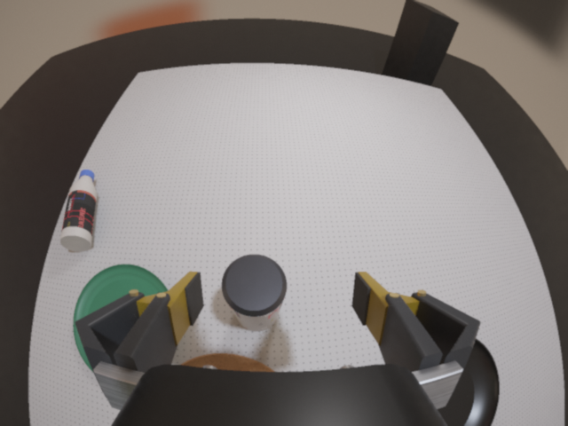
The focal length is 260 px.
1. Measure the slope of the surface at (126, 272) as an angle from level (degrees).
21
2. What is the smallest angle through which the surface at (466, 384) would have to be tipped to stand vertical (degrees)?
90
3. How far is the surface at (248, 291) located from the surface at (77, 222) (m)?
0.303
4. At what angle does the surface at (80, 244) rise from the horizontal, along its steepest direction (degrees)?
90
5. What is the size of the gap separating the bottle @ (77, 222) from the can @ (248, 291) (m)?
0.244
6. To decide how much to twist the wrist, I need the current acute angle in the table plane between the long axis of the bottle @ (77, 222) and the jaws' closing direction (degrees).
74
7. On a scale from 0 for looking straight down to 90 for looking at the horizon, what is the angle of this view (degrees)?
32
